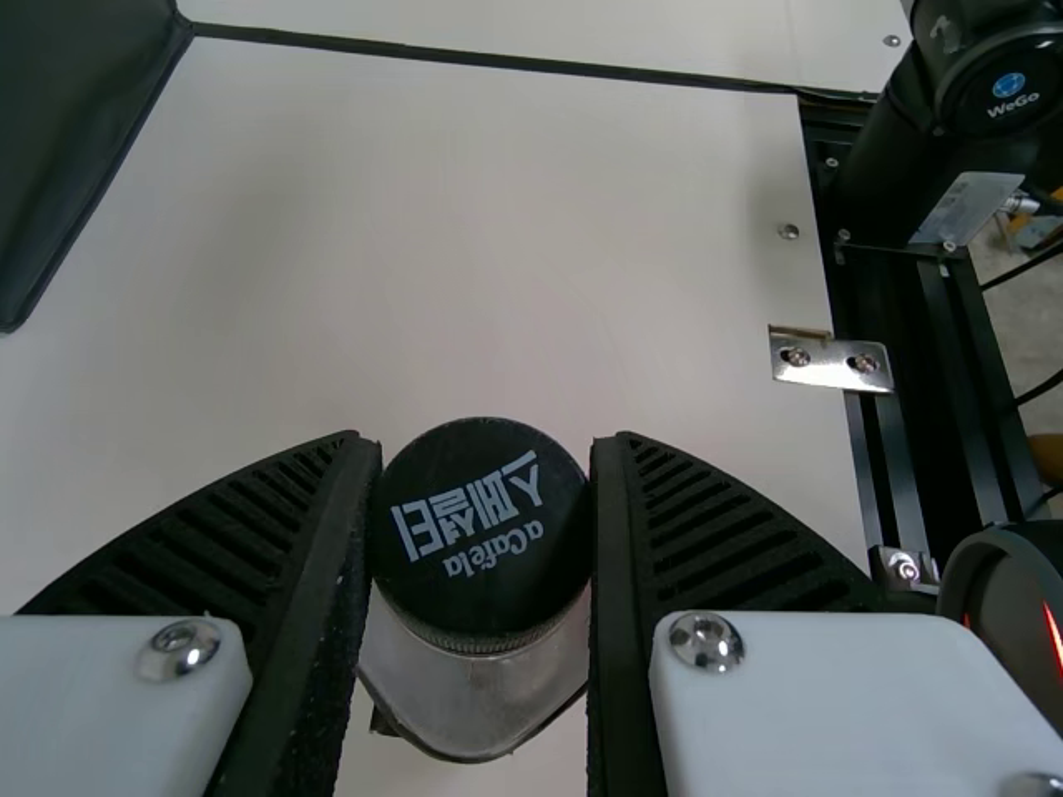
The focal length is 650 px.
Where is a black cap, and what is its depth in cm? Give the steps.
Position in the image: (482, 505)
Endpoints: (480, 419), (480, 651)
Size in pixels = 651 − 419 = 232 px
Real size ≈ 4.0 cm
Depth = focal length × real size ÷ size in pixels = 650 × 4.0 ÷ 232 = 11.2 cm
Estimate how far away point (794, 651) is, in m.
0.07
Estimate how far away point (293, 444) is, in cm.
33.4
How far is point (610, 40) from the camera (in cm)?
52.2
